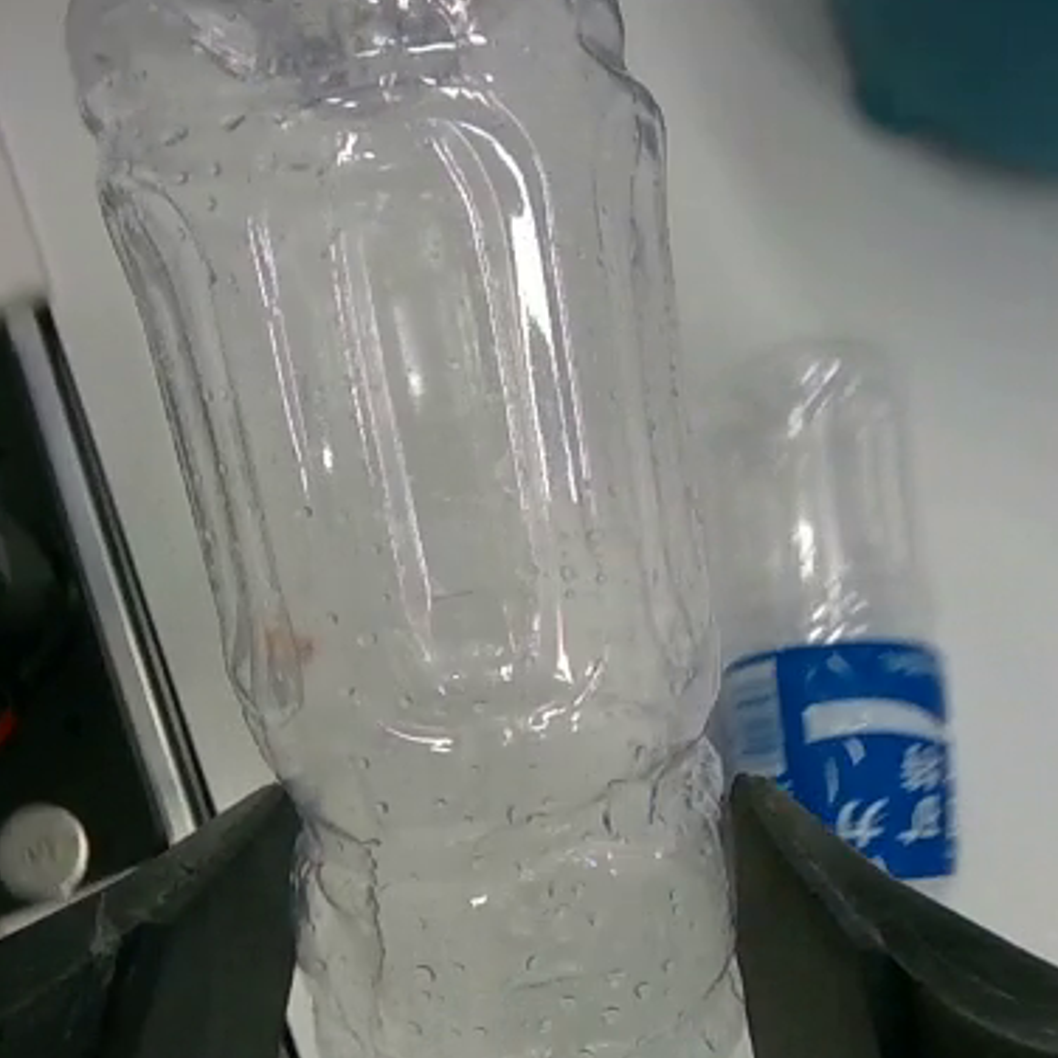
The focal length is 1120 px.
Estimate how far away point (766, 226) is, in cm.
38.9
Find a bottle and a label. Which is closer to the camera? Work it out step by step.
Bottle: at (386, 189), depth ~ 12.6 cm
Label: at (842, 724), depth ~ 29.7 cm
Depths: 12.6 < 29.7
Answer: bottle
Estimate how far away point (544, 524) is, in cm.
14.1
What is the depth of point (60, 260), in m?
0.378
